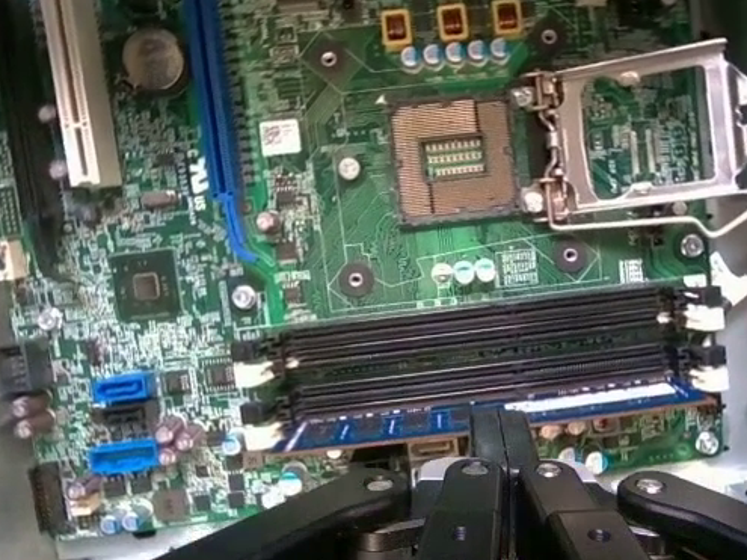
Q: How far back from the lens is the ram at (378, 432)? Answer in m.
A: Close to 0.190 m.
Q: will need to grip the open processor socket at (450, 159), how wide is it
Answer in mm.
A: Something like 39 mm.
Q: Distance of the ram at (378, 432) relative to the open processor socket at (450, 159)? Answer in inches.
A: Close to 3.7 in.
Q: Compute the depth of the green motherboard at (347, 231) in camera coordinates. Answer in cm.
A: Maybe 20.4 cm.
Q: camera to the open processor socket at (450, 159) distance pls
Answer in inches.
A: 8.0 in.
